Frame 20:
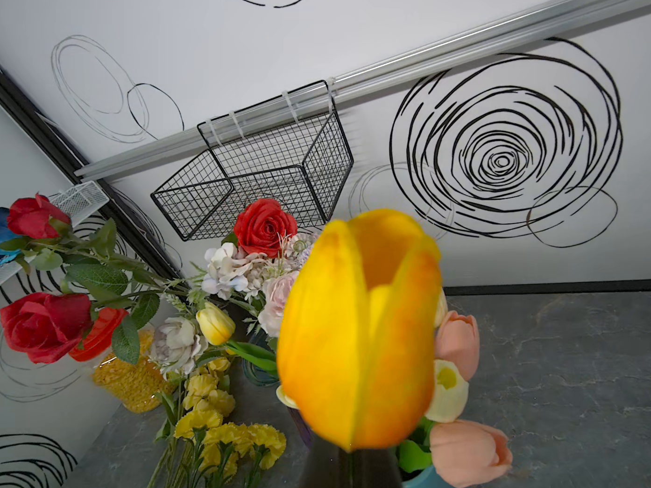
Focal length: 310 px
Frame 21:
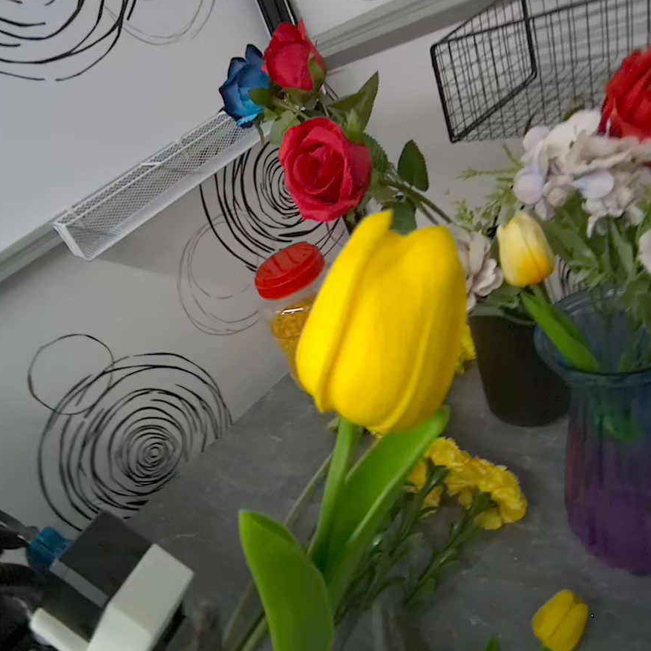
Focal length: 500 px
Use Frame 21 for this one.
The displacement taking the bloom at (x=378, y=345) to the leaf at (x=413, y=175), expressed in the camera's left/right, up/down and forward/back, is 0.08 metres right, 0.13 metres up and 0.31 metres forward.
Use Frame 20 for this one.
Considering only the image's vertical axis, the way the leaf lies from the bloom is up.
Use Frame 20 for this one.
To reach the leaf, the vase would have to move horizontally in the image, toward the left.
